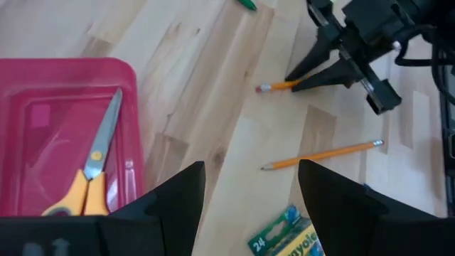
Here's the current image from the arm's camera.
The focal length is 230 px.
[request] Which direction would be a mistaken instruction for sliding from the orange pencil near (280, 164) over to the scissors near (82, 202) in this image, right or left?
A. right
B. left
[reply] A.
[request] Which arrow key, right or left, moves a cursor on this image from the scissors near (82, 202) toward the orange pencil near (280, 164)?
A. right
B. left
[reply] A.
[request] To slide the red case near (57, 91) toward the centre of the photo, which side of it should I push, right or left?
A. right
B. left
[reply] B.
